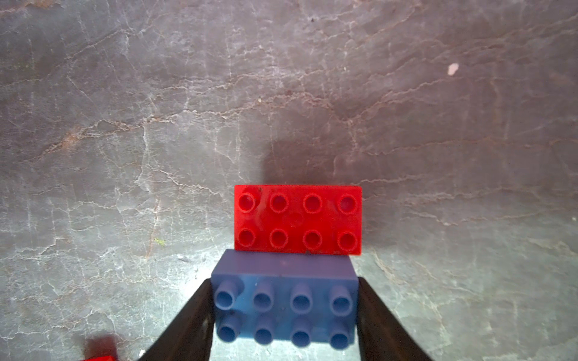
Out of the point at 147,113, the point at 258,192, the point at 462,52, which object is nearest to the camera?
the point at 258,192

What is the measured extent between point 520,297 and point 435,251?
56mm

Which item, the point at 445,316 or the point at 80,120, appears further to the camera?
the point at 80,120

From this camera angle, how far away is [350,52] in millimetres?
132

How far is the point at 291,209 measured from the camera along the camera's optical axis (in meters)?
0.099

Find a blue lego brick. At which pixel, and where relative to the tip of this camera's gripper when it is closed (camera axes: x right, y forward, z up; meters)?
[284, 309], offset (-0.001, -0.010, -0.002)

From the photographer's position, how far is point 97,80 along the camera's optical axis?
150mm

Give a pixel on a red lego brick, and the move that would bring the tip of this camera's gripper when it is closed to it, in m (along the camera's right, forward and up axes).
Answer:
(299, 219), offset (0.006, 0.004, 0.031)

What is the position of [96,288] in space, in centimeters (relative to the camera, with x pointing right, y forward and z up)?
(-14.5, 15.4, -8.0)

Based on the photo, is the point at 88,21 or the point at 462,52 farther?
the point at 88,21

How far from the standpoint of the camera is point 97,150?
0.496ft

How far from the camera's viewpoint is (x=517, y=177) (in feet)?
0.409

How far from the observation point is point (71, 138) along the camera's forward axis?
0.502ft

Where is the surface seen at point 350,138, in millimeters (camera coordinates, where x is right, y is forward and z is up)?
(43, 134, 23)

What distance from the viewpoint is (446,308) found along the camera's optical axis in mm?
131

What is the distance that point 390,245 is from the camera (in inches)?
5.23

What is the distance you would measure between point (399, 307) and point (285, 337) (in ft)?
0.294

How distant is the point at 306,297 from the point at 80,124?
19.5 centimetres

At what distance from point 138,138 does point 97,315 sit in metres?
0.131
